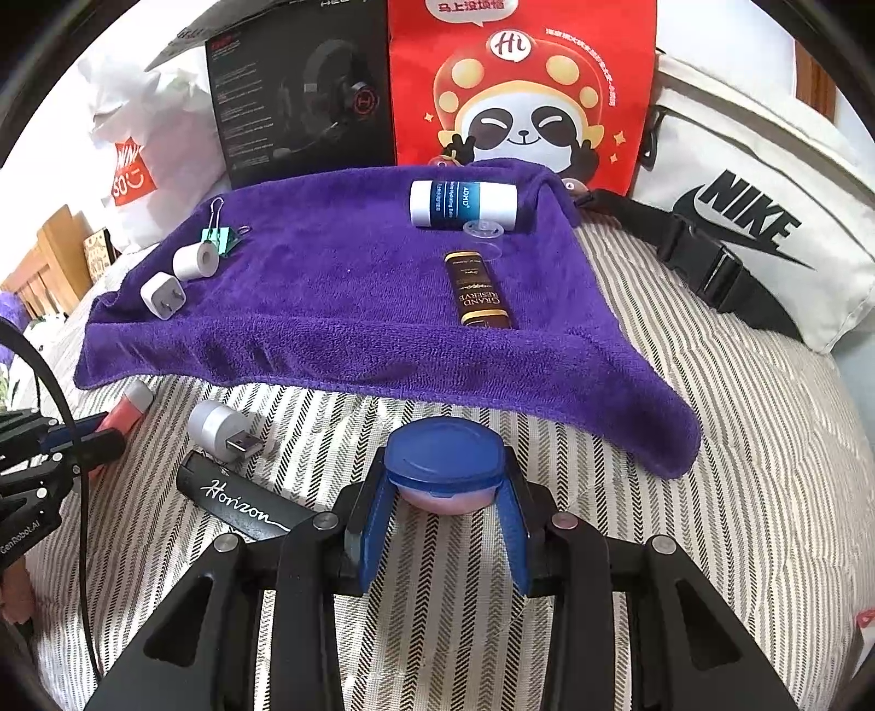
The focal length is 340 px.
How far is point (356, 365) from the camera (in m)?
0.127
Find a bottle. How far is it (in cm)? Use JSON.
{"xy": [438, 203], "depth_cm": 21.1}
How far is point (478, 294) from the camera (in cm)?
16.7
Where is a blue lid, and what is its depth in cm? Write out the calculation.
Location: (432, 455)
Edges: (384, 456), (504, 456)
Apparent span = 504 - 384 = 120 px
Real span ≈ 3.7 cm
Depth = focal length * real span / apparent span = 340 * 3.7 / 120 = 10.5 cm
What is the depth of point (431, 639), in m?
0.083
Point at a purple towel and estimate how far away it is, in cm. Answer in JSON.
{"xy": [335, 295], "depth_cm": 18.5}
